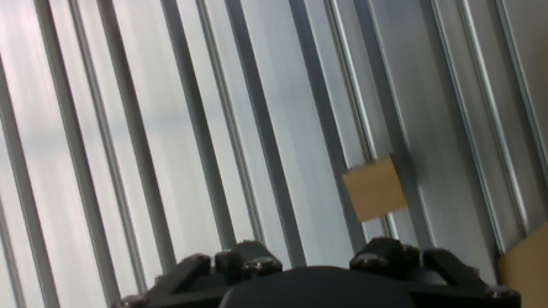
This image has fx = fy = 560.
Across, is the small tan wooden block near (373, 184) bigger than 50 mm?
no

